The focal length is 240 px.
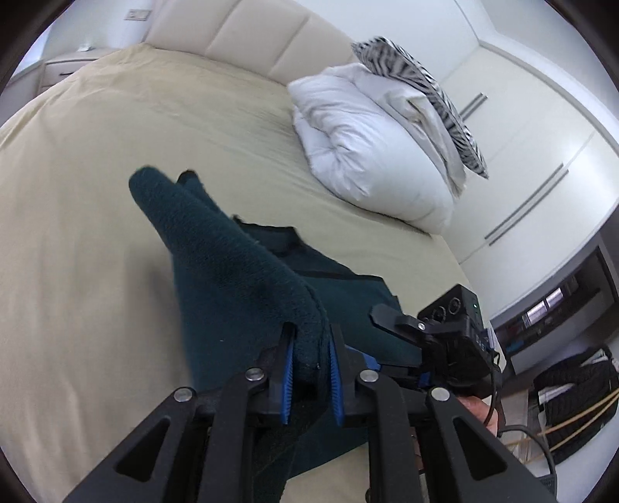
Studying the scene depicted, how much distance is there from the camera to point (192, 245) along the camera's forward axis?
0.120 m

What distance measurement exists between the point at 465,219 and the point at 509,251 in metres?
0.417

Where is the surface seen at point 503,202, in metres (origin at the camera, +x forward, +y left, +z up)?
(1.204, -1.356, 0.453)

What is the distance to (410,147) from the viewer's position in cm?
46.1

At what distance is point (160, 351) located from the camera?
0.150 metres

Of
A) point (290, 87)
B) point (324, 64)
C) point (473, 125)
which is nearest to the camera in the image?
point (290, 87)

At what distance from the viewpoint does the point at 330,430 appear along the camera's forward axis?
18.5 centimetres

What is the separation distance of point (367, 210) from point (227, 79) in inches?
31.70

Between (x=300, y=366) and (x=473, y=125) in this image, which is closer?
(x=300, y=366)

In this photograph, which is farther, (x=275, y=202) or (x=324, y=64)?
(x=324, y=64)

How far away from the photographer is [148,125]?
279 millimetres

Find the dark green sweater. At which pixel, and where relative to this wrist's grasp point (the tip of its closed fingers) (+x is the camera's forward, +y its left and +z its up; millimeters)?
(240, 278), offset (-8, 37, 29)

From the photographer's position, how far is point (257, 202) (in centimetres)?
33.2

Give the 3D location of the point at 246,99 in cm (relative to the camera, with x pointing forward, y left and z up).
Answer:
(62.9, 21.2, 56.4)

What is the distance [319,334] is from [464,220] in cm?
178.8

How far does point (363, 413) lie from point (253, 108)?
789 millimetres

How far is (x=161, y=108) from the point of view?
0.327 metres

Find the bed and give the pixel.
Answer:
[97,173]

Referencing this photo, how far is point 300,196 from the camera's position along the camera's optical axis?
41.3 cm
